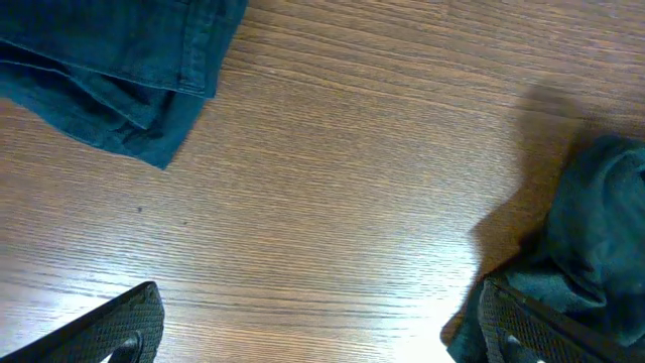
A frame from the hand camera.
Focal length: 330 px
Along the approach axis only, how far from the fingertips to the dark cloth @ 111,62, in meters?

0.097

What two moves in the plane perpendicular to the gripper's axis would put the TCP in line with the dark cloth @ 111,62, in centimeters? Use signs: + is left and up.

[10.3, 5.5]

